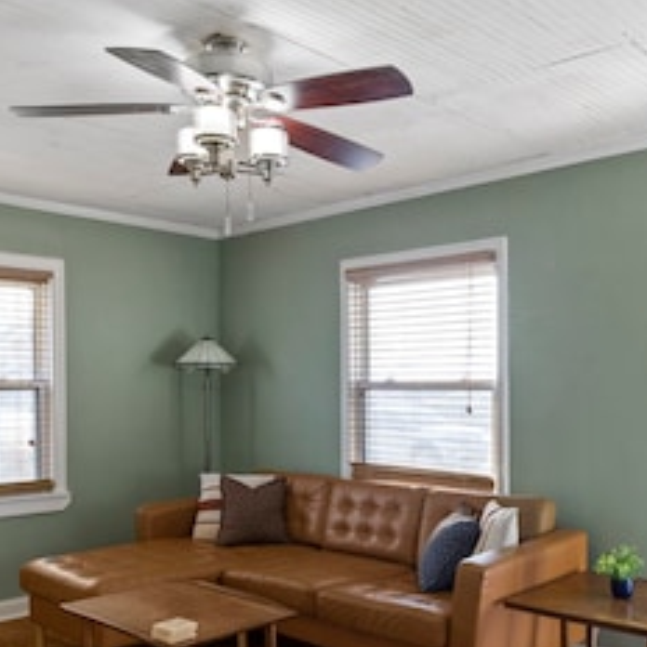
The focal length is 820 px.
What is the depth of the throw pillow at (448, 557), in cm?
363.3
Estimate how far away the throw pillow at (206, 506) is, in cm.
478.9
